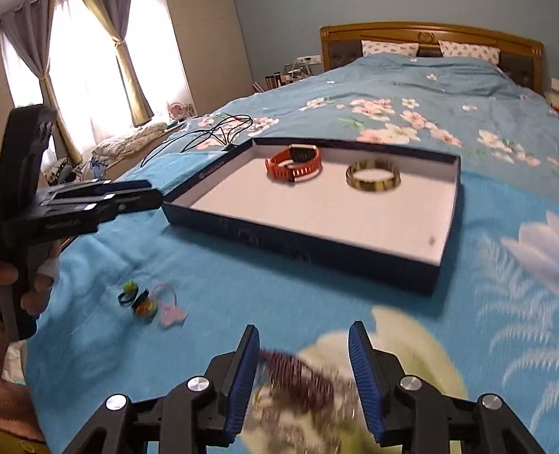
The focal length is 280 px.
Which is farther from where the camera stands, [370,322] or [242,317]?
[242,317]

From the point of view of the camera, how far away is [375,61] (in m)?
1.612

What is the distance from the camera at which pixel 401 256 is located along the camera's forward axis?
16.0cm

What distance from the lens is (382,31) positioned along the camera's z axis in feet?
5.527

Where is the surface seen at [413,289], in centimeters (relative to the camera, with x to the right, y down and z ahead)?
(8.9, 4.0, 16.9)

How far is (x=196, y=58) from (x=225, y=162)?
8.141 ft

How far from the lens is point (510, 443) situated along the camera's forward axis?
0.119 feet

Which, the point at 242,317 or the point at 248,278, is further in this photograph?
the point at 248,278

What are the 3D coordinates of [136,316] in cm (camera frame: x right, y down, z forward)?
(-12.5, 7.3, 21.1)

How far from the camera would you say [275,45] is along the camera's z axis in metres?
2.384

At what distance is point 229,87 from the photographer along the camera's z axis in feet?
8.559

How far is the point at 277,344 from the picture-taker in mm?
165

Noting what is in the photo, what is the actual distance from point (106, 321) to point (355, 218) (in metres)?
0.252

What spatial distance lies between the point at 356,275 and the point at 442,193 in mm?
148

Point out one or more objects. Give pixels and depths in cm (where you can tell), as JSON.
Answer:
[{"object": "mottled gold bangle", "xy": [373, 176]}, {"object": "shallow navy box", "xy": [300, 239], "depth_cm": 20.5}, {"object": "pink charm", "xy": [170, 309], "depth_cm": 20.9}, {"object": "orange watch band", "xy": [295, 162]}]

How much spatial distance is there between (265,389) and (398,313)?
0.314 ft

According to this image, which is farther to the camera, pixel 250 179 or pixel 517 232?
pixel 250 179

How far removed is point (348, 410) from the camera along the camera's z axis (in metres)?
0.119
